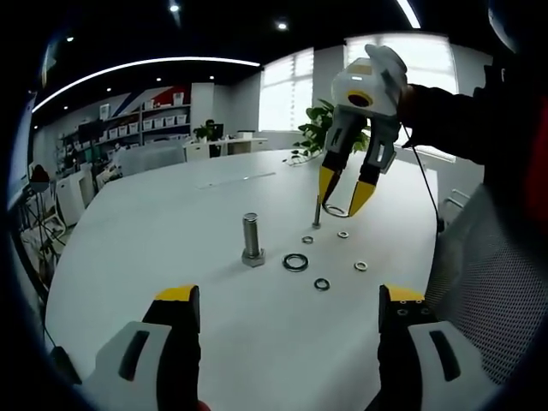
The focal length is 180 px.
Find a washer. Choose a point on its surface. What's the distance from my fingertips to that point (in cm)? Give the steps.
Where the fingertips would meet: at (287, 294), depth ~ 11.6 cm
Washer: at (297, 256), depth ~ 24.6 cm
Ahead = object depth - fingertip depth = 24.6 - 11.6 = 13.0 cm
Right of the fingertips ~ 1.7 cm
Down from the fingertips ~ 0.7 cm
Distance = sqrt(ahead**2 + right**2 + down**2) = sqrt(13.0**2 + 1.7**2 + 0.7**2) = 13.1 cm
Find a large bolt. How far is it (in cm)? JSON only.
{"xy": [253, 254], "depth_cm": 22.3}
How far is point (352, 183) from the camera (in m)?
0.601
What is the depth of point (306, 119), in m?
3.185
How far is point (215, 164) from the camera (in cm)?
84.4
